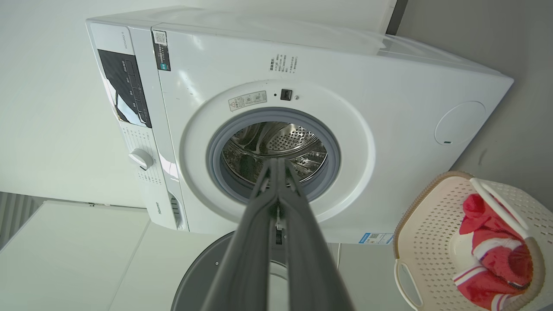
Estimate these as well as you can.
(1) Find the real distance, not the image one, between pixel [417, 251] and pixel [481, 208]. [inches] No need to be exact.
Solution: My estimate is 8 inches.
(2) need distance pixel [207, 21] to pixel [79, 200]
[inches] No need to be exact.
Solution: Straight line: 69 inches.
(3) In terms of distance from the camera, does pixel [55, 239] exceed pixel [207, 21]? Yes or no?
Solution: yes
